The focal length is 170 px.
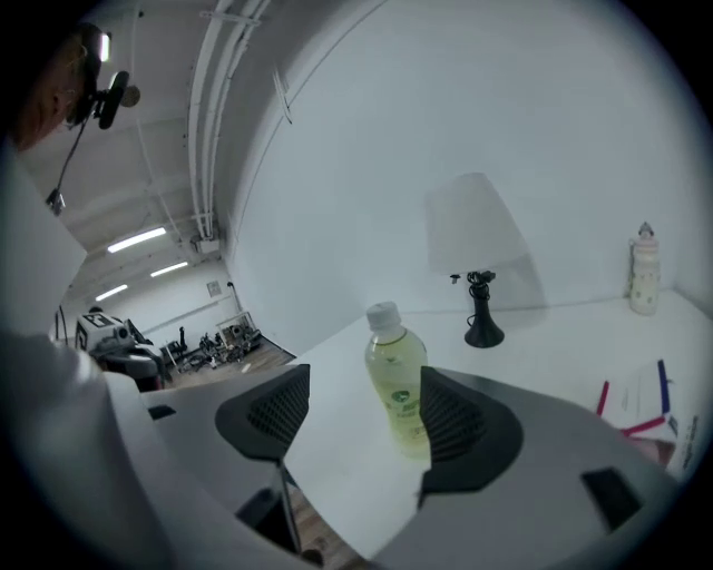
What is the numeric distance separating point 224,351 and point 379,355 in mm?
4680

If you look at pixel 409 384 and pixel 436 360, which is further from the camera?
pixel 436 360

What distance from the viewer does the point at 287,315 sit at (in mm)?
1756

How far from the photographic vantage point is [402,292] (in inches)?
26.83

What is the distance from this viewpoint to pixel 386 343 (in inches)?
6.28

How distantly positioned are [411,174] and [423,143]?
10.9 centimetres

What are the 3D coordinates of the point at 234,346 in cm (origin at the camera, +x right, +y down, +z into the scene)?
(-291.6, 139.2, 326.7)

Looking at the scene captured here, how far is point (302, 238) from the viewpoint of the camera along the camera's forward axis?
106.4cm

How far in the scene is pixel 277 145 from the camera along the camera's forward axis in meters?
0.935

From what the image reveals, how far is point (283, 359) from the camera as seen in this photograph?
2383 millimetres

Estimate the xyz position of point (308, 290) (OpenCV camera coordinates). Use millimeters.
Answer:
(-393, 24, 1236)

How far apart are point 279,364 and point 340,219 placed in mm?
2363

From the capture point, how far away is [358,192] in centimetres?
65.9

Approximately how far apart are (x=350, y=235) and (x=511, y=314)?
2.297 feet

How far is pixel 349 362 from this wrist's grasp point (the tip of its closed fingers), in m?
0.426

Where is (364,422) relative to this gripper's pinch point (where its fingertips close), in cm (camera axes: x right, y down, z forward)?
(1.5, 19.4, 15.3)

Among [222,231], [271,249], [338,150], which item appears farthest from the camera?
[222,231]

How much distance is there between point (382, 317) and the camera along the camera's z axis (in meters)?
0.158

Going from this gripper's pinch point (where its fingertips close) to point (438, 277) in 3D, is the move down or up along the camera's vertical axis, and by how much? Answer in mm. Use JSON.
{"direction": "up", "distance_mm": 84}

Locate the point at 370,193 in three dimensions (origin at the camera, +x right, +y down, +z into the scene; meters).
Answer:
(0.040, -0.372, 0.620)

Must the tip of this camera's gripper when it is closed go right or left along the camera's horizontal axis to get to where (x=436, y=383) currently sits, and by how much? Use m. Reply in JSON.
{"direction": "right", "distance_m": 0.042}

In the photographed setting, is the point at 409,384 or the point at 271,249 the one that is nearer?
the point at 409,384

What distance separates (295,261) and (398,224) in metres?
0.888

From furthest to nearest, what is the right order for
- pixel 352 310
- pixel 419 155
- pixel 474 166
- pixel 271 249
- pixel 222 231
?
pixel 222 231 > pixel 271 249 > pixel 352 310 > pixel 419 155 > pixel 474 166

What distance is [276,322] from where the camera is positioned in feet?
7.188

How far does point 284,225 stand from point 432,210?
114.9cm

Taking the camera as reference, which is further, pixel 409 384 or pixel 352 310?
pixel 352 310
